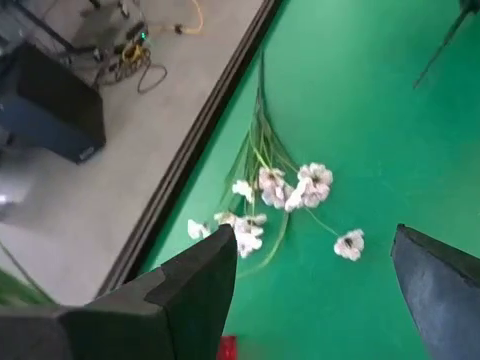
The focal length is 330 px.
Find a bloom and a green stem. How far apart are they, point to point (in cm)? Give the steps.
Bloom: pixel (349, 244), depth ≈ 30.8 cm
Green stem: pixel (327, 228), depth ≈ 33.8 cm
Difference across the image ≈ 2.1 cm
Depth difference = 33.8 - 30.8 = 3.0 cm
Straight-line distance = sqrt(difference across the image^2 + depth difference^2) = sqrt(2.1^2 + 3.0^2) = 3.7 cm
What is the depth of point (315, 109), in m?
0.414
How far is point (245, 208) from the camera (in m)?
0.383
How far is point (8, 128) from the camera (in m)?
1.788
